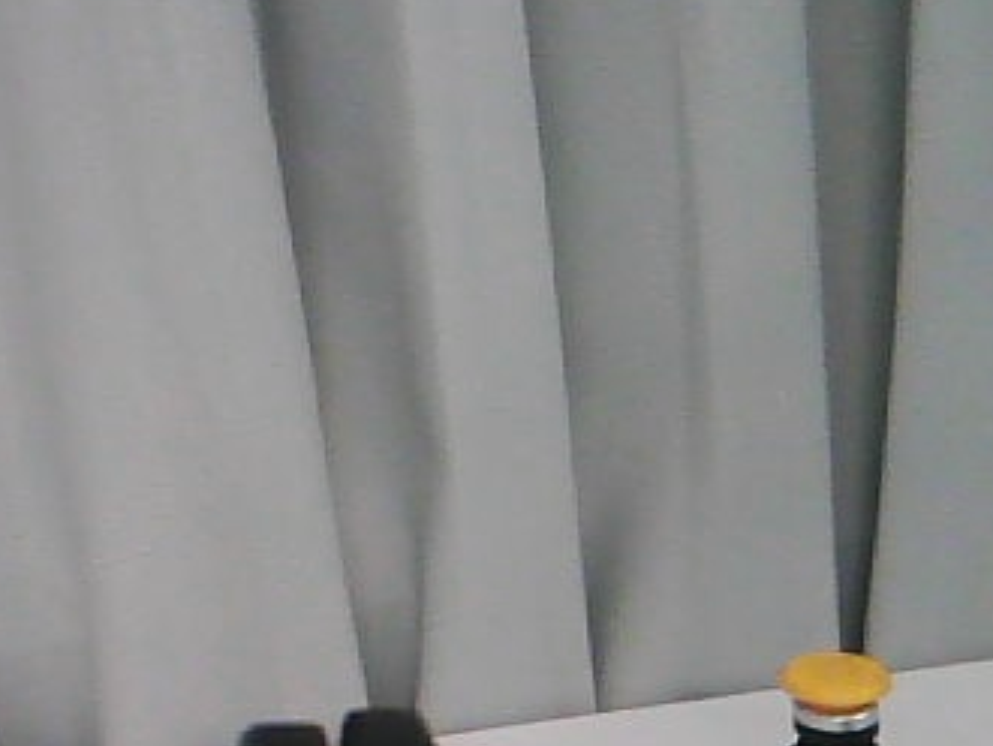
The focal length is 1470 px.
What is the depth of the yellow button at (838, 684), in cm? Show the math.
Real size ≈ 3.6 cm
Edge pixels: (780, 684), (889, 684)
Size in the image = 889 - 780 = 109 px
Depth = focal length · real size / size in the image = 1470 · 3.6 / 109 = 48.6 cm
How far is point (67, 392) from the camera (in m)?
0.615
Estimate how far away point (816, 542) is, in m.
0.677
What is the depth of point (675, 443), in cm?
65.3
